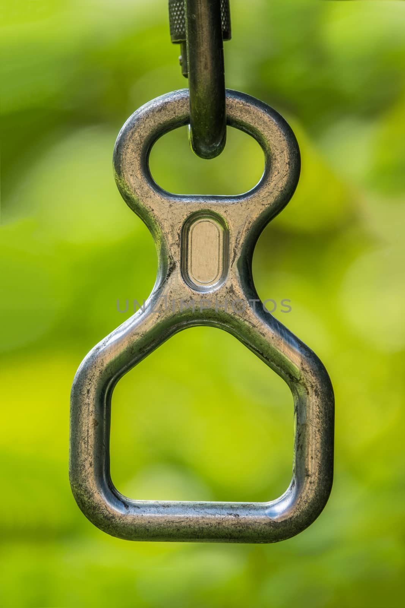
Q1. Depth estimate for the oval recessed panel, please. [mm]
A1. 295 millimetres.

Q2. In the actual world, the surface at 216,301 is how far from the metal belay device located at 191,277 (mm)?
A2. 11 millimetres.

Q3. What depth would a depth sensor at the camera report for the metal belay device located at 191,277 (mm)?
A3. 294 millimetres.

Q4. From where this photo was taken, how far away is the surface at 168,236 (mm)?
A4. 292 millimetres.

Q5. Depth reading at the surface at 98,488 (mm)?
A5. 286 millimetres.

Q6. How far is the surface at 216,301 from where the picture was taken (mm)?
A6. 290 millimetres.

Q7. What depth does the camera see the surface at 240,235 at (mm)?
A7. 292 millimetres.

